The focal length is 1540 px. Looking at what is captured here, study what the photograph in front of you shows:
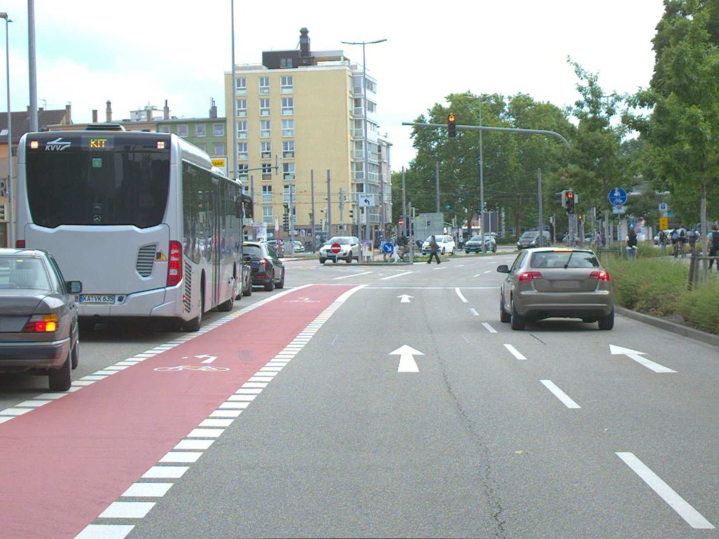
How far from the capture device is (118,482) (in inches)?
379

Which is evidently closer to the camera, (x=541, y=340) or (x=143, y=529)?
(x=143, y=529)

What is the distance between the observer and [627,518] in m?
8.59

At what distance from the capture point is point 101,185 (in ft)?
75.5

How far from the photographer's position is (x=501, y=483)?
9879 millimetres

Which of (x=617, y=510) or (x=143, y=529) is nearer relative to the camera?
(x=143, y=529)

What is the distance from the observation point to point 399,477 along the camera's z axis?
32.8ft

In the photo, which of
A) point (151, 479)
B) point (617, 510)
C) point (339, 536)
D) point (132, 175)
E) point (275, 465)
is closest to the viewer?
point (339, 536)

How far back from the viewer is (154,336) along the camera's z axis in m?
24.6

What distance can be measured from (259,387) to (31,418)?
3.42 m

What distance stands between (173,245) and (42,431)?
10.9 metres

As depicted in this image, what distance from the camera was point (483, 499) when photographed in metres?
9.18

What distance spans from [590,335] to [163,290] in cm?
696

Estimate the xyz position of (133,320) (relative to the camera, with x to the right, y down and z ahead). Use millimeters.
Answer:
(-3595, 810, 24434)

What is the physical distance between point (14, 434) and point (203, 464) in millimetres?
2165

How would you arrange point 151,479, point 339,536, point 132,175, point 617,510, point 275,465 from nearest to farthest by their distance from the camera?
point 339,536 → point 617,510 → point 151,479 → point 275,465 → point 132,175

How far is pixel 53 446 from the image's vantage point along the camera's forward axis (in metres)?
11.3

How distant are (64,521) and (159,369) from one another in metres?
10.0

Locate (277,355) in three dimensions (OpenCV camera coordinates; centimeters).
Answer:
(-111, 115, 2064)

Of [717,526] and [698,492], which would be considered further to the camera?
[698,492]

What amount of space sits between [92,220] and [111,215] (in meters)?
0.31

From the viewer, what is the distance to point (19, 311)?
14347 mm

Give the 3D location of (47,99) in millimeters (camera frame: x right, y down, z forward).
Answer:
(-6678, -3621, 32887)
